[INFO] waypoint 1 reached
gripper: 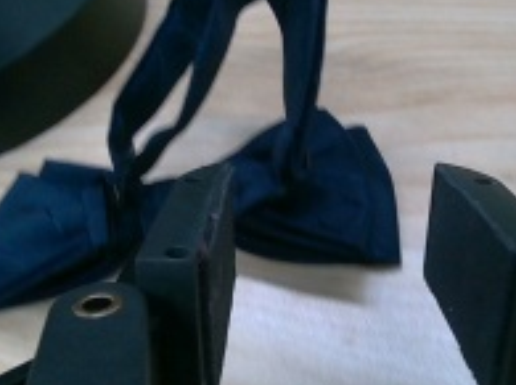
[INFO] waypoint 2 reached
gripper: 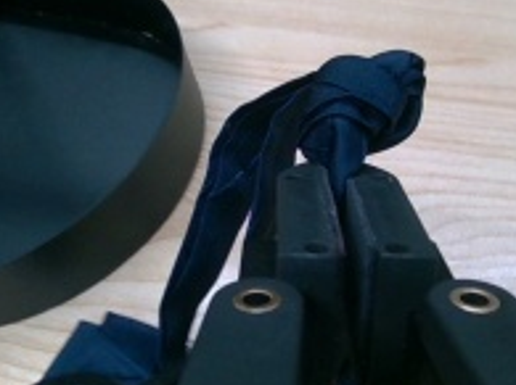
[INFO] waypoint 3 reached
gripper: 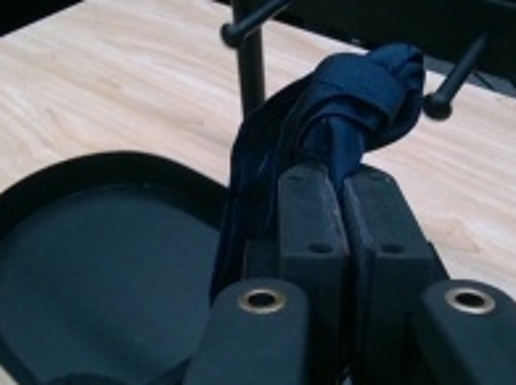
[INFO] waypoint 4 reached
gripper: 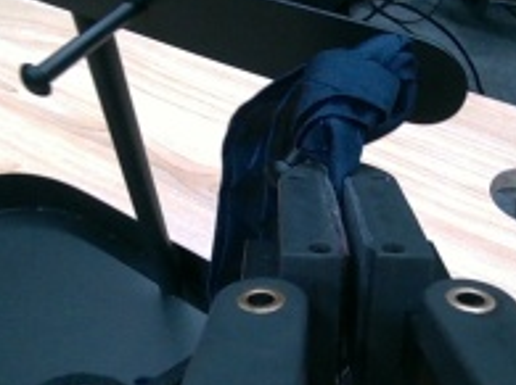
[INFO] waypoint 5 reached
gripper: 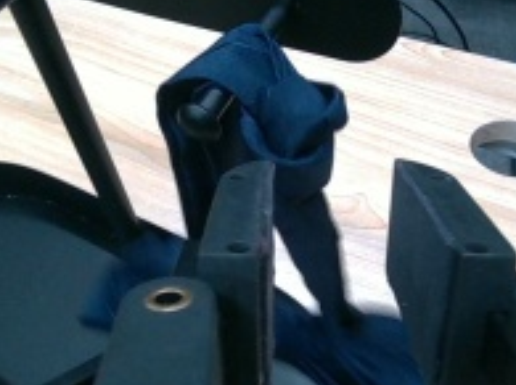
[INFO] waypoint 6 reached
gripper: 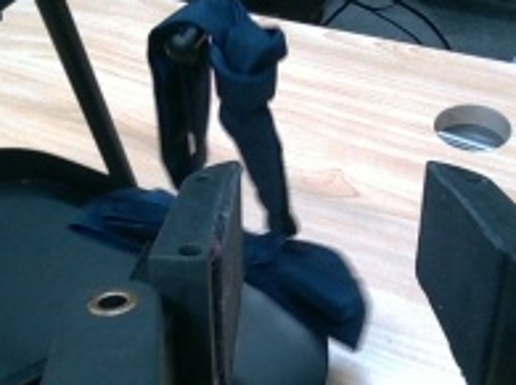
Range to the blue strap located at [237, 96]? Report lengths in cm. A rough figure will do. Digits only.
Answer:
15
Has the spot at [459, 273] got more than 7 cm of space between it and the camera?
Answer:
Yes
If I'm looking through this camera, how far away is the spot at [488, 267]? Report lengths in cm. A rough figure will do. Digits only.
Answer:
8
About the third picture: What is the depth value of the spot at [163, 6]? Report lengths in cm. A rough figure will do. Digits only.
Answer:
63
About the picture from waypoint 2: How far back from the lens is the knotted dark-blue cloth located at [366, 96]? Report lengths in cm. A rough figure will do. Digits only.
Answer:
12
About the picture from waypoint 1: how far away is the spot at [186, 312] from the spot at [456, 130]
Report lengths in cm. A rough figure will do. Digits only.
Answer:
13
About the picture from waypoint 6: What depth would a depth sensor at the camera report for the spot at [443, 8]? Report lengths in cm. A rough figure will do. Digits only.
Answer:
168
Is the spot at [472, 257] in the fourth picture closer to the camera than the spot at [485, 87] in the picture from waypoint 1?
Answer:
No
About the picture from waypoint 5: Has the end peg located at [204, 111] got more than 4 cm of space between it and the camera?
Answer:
Yes
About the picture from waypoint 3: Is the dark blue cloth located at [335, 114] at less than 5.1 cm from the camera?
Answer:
No
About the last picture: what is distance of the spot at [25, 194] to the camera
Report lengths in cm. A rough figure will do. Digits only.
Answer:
38
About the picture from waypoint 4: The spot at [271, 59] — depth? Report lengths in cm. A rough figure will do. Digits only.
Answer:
15
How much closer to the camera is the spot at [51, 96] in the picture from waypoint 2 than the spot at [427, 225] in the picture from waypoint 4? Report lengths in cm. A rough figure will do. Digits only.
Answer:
9
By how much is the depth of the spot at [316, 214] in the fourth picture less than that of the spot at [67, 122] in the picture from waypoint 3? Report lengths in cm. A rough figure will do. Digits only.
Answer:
38
